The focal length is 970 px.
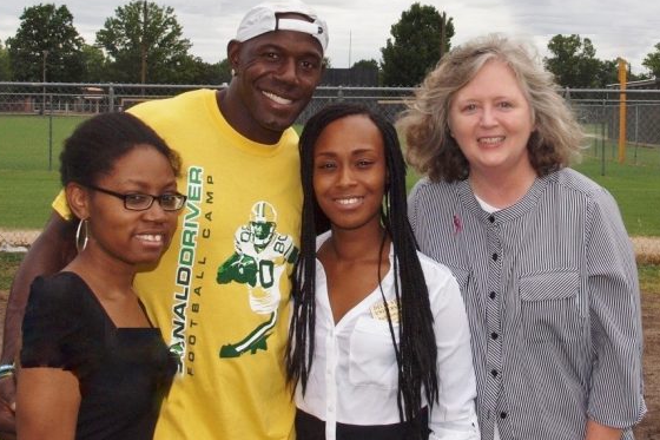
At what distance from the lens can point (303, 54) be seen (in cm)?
299

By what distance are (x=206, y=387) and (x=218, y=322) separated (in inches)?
7.4

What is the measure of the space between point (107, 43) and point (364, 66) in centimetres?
1854

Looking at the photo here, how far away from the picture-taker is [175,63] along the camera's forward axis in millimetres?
62324

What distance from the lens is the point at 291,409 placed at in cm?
289

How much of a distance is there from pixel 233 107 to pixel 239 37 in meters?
0.23

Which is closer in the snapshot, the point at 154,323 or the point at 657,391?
the point at 154,323

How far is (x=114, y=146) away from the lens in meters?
2.44

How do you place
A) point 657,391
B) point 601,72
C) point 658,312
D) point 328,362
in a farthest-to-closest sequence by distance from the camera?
point 601,72 > point 658,312 > point 657,391 > point 328,362

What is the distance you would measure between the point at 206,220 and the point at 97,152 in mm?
475

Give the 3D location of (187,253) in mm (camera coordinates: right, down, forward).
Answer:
(-410, 95, 2809)

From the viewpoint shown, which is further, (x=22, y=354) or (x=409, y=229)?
(x=409, y=229)

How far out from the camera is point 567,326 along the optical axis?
2.80 meters

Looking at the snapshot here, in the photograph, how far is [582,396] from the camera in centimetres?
287

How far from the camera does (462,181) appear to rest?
311 cm

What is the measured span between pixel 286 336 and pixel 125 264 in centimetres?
60

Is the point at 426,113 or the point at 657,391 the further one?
the point at 657,391

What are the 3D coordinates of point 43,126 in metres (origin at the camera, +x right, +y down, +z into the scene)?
(-7.29, -2.37, 24.68)

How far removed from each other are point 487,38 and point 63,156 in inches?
51.9

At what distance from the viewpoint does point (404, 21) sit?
180ft

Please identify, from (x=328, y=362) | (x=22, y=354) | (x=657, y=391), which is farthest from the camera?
(x=657, y=391)

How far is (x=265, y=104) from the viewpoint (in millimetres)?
2972

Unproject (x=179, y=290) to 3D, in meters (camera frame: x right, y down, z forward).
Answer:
(-0.43, 0.20, 2.80)
